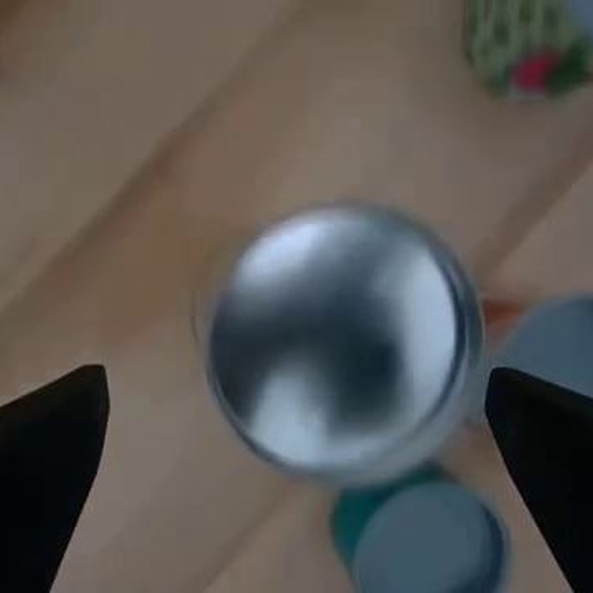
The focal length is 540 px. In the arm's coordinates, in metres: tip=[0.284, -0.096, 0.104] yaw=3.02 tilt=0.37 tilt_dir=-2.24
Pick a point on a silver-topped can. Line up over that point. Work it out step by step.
Silver-topped can: at (338, 340)
Spot straight below the gripper: (286, 379)
Offset right in the picture ≈ 0.013 m
Offset up in the picture ≈ 0.010 m
Picture right, in the arm's axes = (cos(yaw), sin(yaw)) = (cos(3.02), sin(3.02)) = (-0.993, 0.121)
Picture up, in the arm's axes = (-sin(yaw), cos(yaw)) = (-0.121, -0.993)
Move = offset right × picture right + offset up × picture up = 0.013 × (-0.993, 0.121) + 0.010 × (-0.121, -0.993) = (-0.014, -0.008) m
New position = tip + move = (0.284, -0.096) + (-0.014, -0.008) = (0.270, -0.104) m
Distance to move = √((-0.014)² + (-0.008)²) = 0.016 m
Lined up before moving (within 0.02 m)? 0.016 < 0.02, so yes
